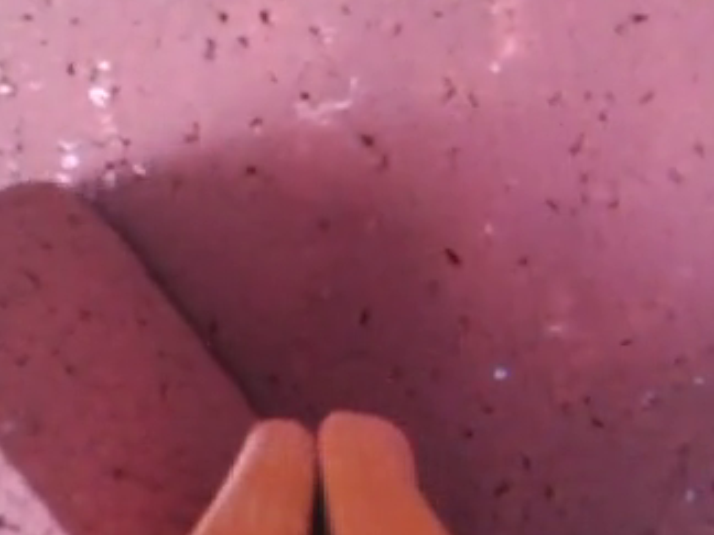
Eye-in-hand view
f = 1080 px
Question: What's the camera depth reading for the spot at (589,260)?
A: 14 centimetres
B: 10 centimetres
C: 21 centimetres
D: 31 centimetres
Answer: A

Question: What distance separates the flat brick near (618,280) from the camera?
A: 3 centimetres
B: 2 centimetres
C: 7 centimetres
D: 14 centimetres
Answer: D

Question: Straight-line distance, the spot at (309,373) to the flat brick near (618,280)?
A: 10 centimetres
B: 4 centimetres
Answer: B

Question: How far does the camera sit from the spot at (223,175)?
A: 8 centimetres
B: 15 centimetres
Answer: B

